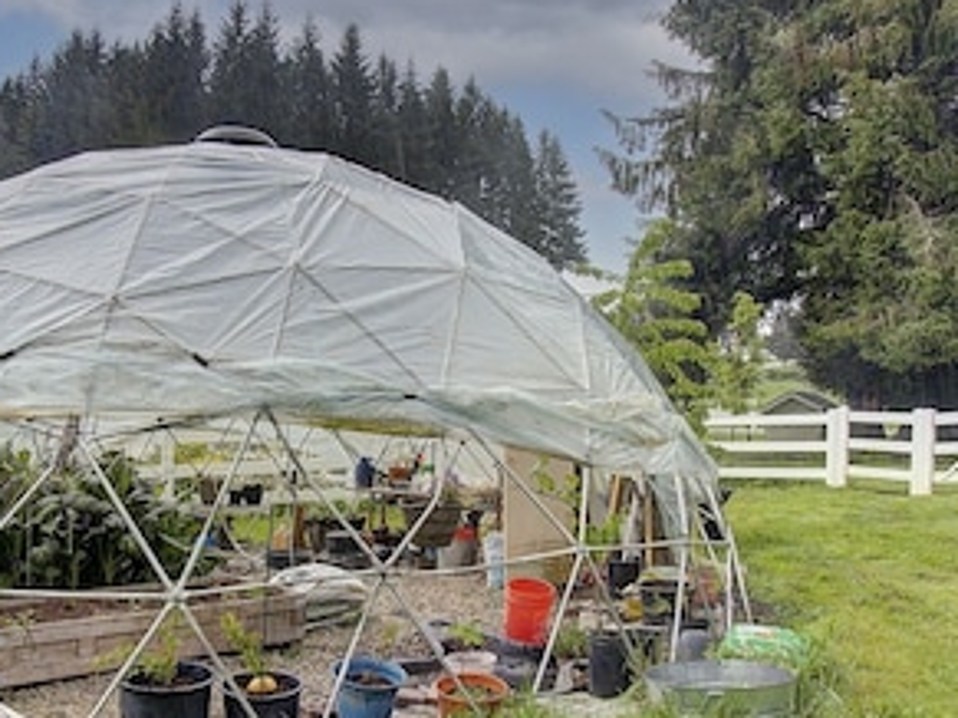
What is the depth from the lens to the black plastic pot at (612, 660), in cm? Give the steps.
Opposite edges: (609, 629), (609, 698)
Actual size across the view ≈ 35.4 cm
Size in the image = 698 - 629 = 69 px
Focal length ≈ 1090 px
Depth = focal length * actual size / size in the image = 1090 * 35.4 / 69 = 559.2 cm
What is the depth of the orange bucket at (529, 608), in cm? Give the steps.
Opposite edges: (529, 577), (529, 647)
Actual size across the view ≈ 41.4 cm
Size in the image = 647 - 577 = 70 px
Depth = focal length * actual size / size in the image = 1090 * 41.4 / 70 = 644.7 cm
